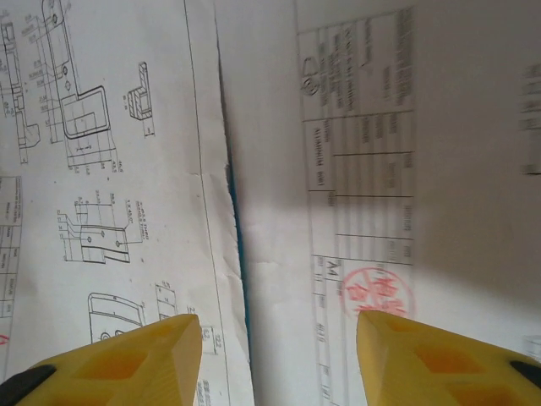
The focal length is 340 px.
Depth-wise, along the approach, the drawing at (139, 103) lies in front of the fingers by 0.086 metres.
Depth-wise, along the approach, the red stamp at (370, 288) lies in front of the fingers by 0.022 metres.
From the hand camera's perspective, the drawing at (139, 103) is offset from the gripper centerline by 0.047 metres up.
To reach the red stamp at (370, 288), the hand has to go right.
